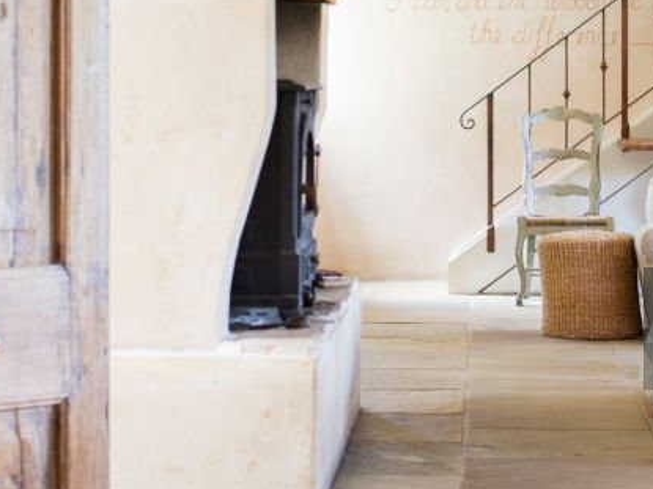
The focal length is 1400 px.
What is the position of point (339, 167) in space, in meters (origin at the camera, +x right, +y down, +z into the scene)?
(0.08, -0.51, 9.25)

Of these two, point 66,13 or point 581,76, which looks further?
point 581,76

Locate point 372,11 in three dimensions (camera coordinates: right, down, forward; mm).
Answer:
(296, -1530, 9138)

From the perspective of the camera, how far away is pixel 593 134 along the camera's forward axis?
8291 millimetres

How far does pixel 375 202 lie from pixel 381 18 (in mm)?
1214

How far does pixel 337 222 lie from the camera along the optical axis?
929 centimetres

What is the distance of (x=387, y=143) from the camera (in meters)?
9.20

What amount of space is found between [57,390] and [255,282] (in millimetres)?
2402

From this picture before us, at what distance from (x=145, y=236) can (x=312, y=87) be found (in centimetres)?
124

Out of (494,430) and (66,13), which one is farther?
(494,430)

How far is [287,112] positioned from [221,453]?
1102mm

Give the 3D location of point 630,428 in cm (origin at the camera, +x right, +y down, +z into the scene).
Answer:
(113, 69, 515)

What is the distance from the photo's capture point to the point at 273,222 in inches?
176

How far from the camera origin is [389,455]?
4.84 meters

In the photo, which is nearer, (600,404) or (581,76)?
(600,404)

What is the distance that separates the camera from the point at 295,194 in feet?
14.8

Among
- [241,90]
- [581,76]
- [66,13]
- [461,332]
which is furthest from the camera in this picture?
[581,76]

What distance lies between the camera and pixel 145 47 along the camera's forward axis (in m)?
3.95

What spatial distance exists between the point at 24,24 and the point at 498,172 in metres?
7.29

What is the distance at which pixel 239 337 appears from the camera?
4.17 meters

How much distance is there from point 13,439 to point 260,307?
2.39 metres

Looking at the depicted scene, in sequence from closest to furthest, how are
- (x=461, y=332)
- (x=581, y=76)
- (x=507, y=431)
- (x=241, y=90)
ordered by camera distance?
(x=241, y=90) < (x=507, y=431) < (x=461, y=332) < (x=581, y=76)

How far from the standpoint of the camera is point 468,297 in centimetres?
854
